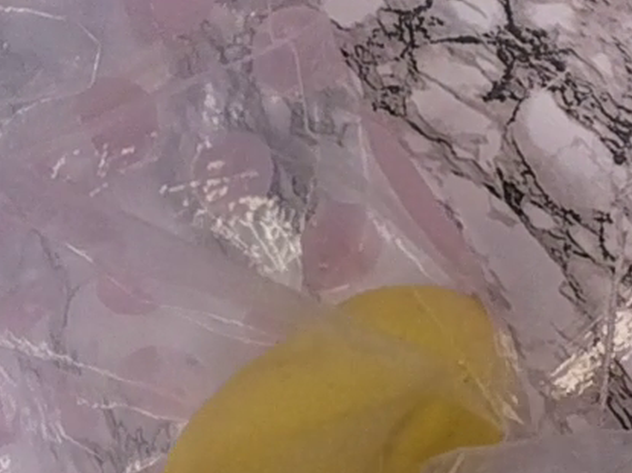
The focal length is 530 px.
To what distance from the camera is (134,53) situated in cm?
20.4

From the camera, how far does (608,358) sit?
0.117 m

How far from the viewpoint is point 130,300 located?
0.181 metres

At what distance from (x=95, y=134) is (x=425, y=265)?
0.141 meters

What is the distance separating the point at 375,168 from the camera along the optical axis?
153mm

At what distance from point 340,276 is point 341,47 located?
3.04 inches

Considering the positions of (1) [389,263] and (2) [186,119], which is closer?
(1) [389,263]

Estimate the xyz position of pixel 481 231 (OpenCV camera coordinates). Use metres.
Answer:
(0.045, -0.002, 0.138)

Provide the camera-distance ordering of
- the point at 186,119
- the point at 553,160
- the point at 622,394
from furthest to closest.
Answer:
the point at 186,119, the point at 553,160, the point at 622,394

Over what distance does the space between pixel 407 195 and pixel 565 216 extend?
0.147 feet

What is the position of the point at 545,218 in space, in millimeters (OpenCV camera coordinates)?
(62, -6, 132)

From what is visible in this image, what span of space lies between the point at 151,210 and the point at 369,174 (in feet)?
0.269

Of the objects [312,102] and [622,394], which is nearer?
[622,394]

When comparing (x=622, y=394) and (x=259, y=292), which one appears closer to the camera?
(x=622, y=394)

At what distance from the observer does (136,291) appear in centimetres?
18.0

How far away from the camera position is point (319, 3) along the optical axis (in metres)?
0.177

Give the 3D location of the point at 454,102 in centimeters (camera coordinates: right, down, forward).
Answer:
(4.1, -4.0, 15.0)

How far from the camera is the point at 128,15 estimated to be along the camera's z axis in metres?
0.214

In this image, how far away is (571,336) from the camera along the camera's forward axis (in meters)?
0.122

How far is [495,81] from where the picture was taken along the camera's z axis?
0.147 m

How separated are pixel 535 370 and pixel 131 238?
0.144 m

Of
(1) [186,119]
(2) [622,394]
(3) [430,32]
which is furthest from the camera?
(1) [186,119]

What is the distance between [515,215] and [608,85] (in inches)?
1.98
